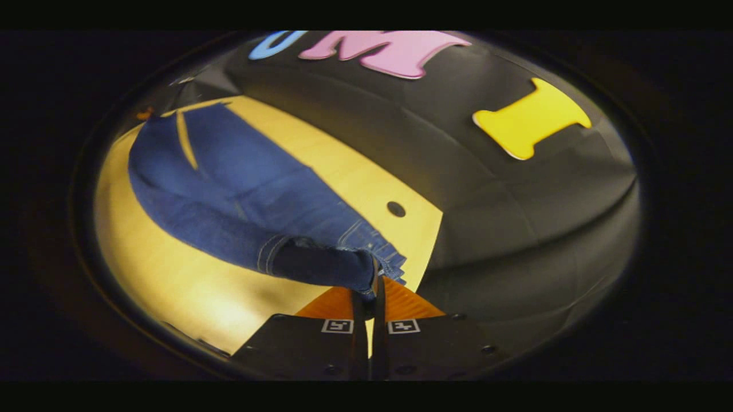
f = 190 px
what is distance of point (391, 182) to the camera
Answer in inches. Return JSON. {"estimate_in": 19.6}
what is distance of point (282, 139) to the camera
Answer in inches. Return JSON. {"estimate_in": 17.1}
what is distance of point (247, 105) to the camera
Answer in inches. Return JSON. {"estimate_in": 18.1}
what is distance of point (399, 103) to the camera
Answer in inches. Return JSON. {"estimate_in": 12.4}
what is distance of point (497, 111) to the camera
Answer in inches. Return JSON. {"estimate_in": 9.0}
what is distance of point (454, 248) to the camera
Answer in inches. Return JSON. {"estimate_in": 20.5}
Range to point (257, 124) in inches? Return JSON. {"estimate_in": 16.9}
